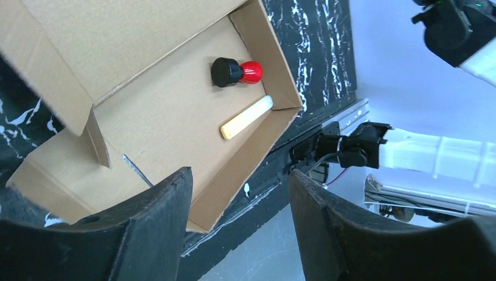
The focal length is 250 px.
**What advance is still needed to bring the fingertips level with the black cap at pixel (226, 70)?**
about 0.220 meters

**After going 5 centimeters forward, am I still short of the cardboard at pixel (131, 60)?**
yes

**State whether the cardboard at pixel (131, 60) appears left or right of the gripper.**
left

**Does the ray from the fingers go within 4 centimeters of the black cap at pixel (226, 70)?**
no

